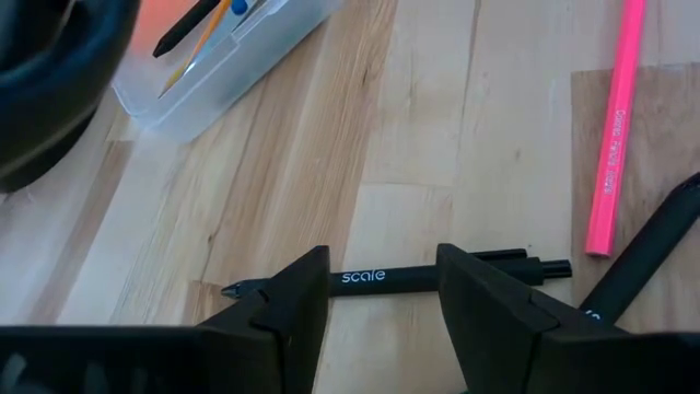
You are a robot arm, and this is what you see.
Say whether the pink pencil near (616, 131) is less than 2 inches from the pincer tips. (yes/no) No.
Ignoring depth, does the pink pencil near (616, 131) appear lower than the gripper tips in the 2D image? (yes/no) No.
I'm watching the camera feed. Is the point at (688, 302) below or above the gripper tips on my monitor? Below.
